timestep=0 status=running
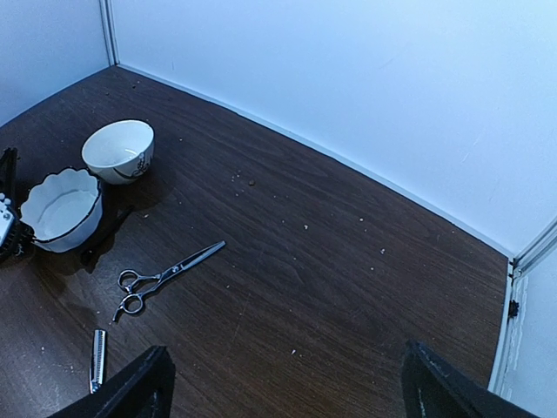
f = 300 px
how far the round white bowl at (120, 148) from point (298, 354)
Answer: 400 millimetres
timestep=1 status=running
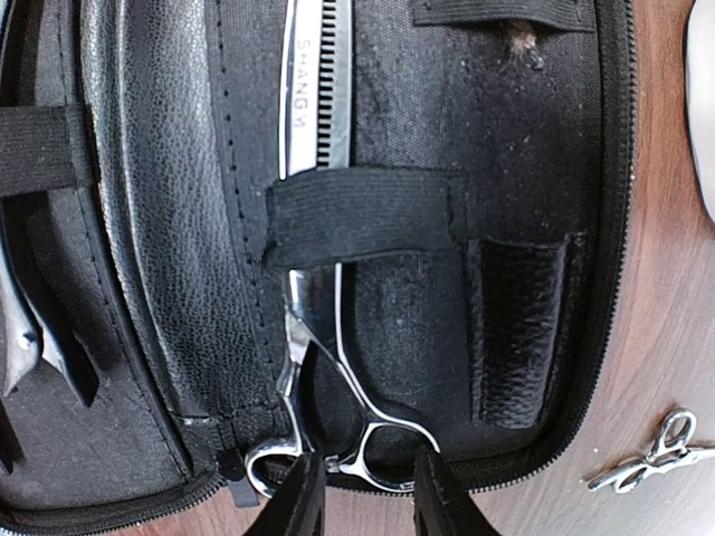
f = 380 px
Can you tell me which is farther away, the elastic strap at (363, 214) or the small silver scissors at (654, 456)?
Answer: the small silver scissors
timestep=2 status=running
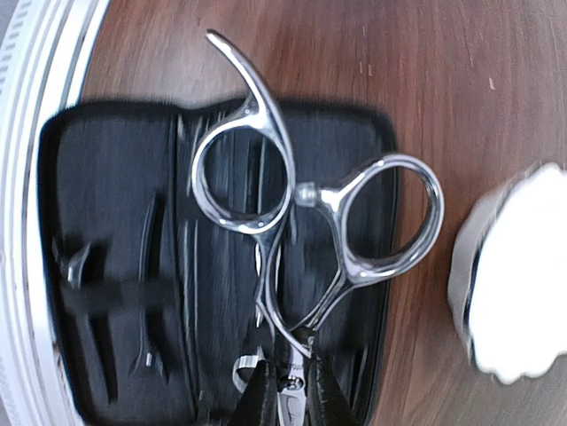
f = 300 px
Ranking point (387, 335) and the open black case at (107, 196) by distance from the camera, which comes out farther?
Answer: point (387, 335)
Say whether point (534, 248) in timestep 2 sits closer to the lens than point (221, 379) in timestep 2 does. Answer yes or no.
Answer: yes
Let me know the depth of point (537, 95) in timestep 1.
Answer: 74 millimetres
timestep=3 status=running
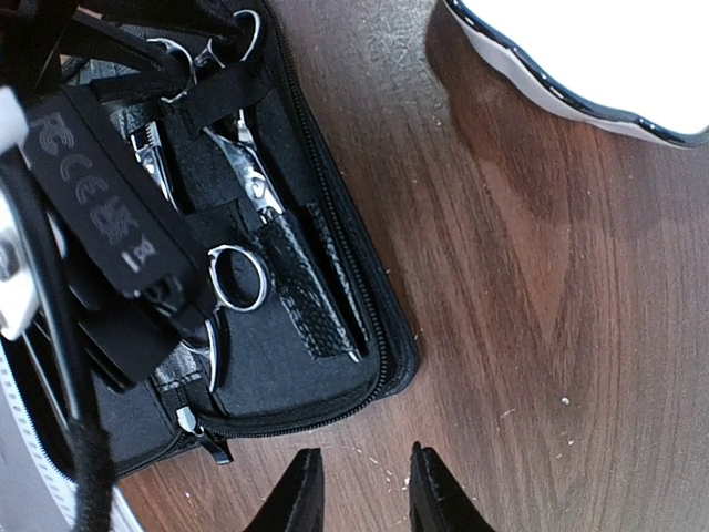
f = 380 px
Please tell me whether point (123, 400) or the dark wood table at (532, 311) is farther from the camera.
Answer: point (123, 400)
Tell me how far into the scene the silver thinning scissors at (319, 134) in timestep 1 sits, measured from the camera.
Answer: 73 millimetres
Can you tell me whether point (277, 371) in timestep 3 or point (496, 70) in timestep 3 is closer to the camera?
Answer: point (496, 70) in timestep 3
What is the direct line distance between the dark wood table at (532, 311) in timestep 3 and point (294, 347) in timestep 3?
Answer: 90 millimetres
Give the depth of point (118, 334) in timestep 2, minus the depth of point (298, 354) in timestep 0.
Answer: -136 millimetres
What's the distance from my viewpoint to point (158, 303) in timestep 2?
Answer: 156 millimetres
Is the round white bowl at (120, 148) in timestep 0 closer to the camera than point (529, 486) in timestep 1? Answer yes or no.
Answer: no
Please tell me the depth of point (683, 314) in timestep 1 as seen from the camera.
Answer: 113 millimetres
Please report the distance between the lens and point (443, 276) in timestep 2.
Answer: 174 millimetres
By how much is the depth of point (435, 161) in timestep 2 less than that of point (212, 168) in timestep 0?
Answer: 295 millimetres
